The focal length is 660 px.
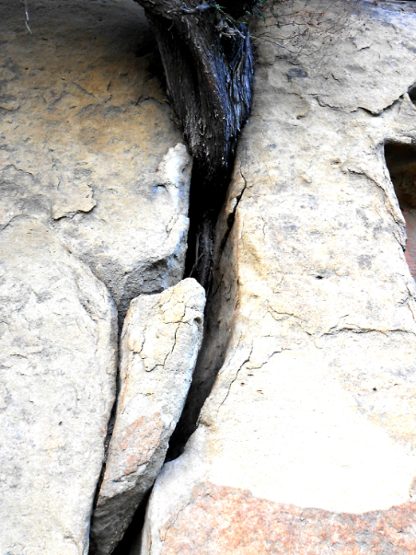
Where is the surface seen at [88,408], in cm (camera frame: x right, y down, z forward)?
(-33, 36, 185)

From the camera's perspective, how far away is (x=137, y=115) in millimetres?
2431

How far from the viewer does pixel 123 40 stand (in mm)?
2599

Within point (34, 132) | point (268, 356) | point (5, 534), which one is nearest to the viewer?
point (5, 534)

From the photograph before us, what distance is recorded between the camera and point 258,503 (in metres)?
1.71

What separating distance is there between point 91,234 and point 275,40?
1.19 m

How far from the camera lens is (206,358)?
2181mm

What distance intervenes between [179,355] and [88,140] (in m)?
0.90

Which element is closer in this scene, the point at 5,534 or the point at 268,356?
the point at 5,534

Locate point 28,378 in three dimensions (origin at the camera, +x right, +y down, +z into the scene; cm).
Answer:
(-51, 28, 186)

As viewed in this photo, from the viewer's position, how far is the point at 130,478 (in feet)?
5.75

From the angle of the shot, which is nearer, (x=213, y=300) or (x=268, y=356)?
(x=268, y=356)

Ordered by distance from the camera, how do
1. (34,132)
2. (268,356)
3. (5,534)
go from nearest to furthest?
(5,534) → (268,356) → (34,132)

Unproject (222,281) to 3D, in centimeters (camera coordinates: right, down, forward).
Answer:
(5, 1, 233)

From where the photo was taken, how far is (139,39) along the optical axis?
2.61 meters

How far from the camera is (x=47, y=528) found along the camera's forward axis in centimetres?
167

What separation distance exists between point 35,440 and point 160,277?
64cm

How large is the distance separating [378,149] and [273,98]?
45 cm

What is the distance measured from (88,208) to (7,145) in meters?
0.39

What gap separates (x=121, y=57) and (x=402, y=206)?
1313 millimetres

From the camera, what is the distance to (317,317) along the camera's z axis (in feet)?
6.74

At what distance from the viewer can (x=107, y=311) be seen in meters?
2.01
